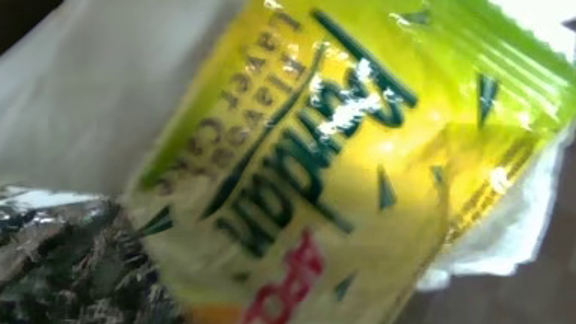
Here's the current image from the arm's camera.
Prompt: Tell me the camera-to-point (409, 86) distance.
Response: About 9.3 centimetres.

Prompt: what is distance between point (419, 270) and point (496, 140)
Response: About 2.8 centimetres.

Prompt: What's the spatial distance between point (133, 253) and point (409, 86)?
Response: About 5.9 centimetres.

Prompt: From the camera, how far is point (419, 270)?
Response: About 9.2 centimetres.

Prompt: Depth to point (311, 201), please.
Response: About 9.1 centimetres.

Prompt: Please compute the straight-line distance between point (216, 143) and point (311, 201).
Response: About 2.0 centimetres.

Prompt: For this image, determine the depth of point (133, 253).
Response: About 8.5 centimetres.

